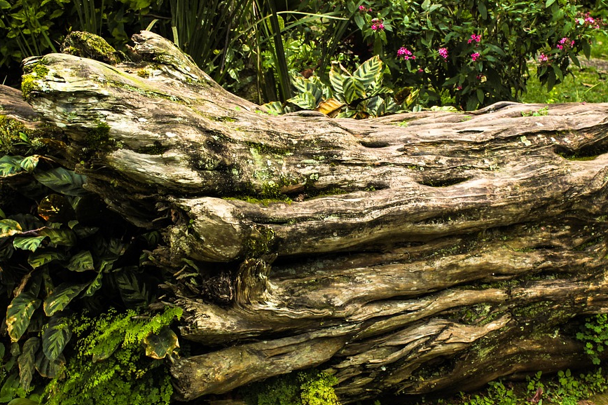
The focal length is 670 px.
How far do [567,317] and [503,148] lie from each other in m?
1.13

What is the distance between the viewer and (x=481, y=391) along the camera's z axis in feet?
13.8

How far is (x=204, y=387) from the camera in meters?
3.25

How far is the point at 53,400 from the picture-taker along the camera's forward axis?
3.25m

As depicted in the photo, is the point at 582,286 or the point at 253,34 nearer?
the point at 582,286

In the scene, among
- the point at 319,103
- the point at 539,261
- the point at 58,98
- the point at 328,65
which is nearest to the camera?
the point at 58,98

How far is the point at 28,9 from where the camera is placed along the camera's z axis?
16.0 ft

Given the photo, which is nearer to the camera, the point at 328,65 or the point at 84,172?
the point at 84,172

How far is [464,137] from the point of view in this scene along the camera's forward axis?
419cm

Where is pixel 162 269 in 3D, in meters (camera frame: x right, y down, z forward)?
(-0.70, 0.33, 3.34)

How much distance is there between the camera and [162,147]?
319 centimetres

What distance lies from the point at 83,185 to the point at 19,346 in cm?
104

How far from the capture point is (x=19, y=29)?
5.12 meters

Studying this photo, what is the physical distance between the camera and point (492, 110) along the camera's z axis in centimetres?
476

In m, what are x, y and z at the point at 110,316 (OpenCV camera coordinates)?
(-1.00, 0.59, 3.45)

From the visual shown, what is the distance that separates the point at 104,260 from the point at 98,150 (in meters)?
0.74

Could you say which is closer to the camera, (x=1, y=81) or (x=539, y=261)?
(x=539, y=261)

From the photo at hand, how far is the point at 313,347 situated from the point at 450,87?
3.44 metres

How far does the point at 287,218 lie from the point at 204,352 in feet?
2.59

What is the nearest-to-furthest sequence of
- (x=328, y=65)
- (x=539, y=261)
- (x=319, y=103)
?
(x=539, y=261), (x=319, y=103), (x=328, y=65)

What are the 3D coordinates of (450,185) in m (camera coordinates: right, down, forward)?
(0.88, -0.10, 4.00)

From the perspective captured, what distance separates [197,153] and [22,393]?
1.67 meters

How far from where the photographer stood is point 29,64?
3500 millimetres
